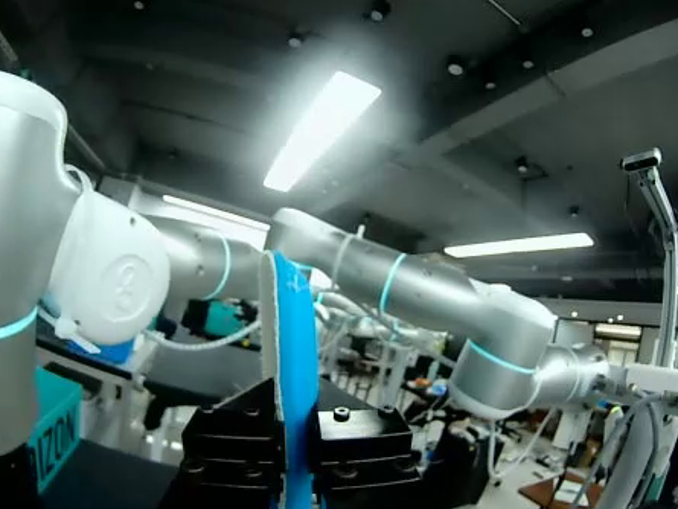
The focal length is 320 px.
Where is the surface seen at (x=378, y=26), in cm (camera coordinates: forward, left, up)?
(181.7, -32.9, 157.0)

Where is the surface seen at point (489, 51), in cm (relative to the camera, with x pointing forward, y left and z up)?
(172.2, -108.9, 138.9)

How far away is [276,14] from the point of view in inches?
72.35

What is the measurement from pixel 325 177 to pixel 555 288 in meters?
4.966

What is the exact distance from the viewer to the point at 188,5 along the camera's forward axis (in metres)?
1.737

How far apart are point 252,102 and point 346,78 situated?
5.622 feet

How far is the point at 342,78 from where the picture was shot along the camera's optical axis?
5.303 feet

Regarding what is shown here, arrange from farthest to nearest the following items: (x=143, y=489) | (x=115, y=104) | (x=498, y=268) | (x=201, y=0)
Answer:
(x=498, y=268) > (x=115, y=104) > (x=201, y=0) > (x=143, y=489)

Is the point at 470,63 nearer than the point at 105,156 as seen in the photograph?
Yes

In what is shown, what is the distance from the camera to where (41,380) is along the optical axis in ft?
1.442

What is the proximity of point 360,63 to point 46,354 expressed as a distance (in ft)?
9.086

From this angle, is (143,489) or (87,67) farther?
(87,67)

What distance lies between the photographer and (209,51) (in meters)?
2.275

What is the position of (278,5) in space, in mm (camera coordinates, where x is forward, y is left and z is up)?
(1750, 358, 1772)

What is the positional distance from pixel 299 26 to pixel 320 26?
16.3 centimetres

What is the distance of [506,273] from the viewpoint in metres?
5.453

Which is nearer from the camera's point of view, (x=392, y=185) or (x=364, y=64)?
(x=364, y=64)

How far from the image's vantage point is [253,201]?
16.305 feet

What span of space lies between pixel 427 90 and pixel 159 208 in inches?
175.90

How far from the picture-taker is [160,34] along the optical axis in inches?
79.57

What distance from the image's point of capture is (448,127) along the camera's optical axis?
2246 mm

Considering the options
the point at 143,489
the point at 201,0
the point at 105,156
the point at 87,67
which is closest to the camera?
the point at 143,489

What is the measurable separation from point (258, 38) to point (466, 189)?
8.371ft
